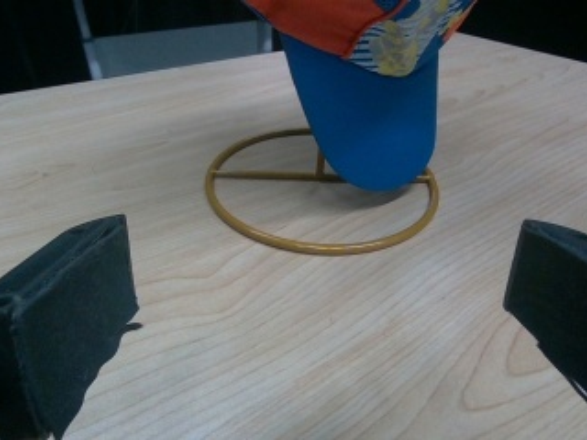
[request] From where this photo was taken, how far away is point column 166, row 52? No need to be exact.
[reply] Approximately 164 cm.
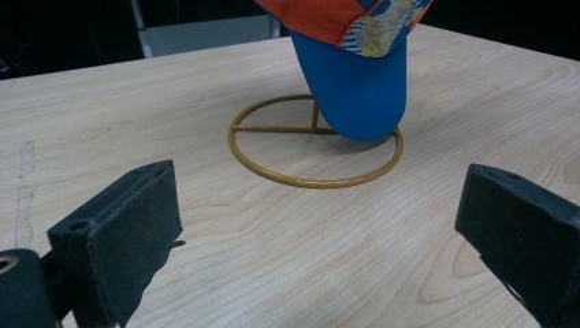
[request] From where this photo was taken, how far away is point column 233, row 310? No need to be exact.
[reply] Approximately 15 cm.
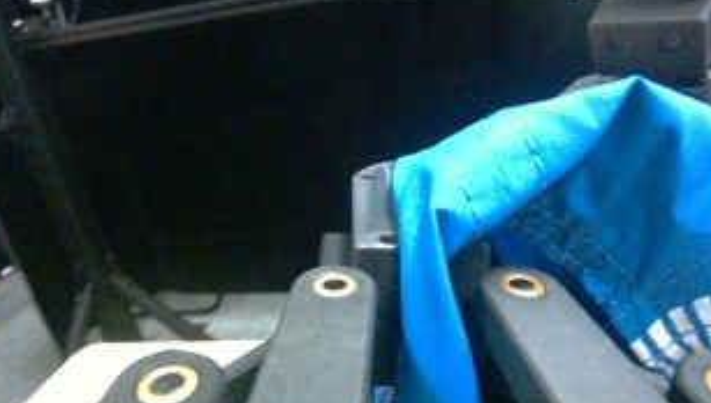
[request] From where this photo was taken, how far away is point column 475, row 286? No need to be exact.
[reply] Approximately 8 cm.
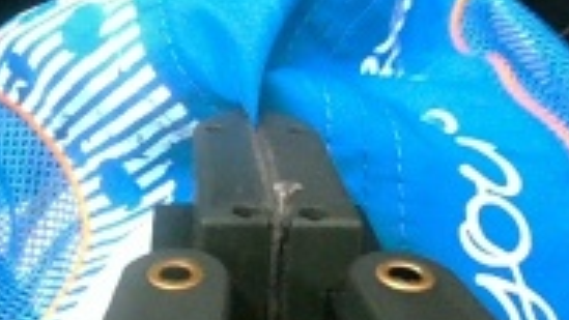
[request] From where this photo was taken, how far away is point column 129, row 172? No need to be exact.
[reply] Approximately 13 cm.
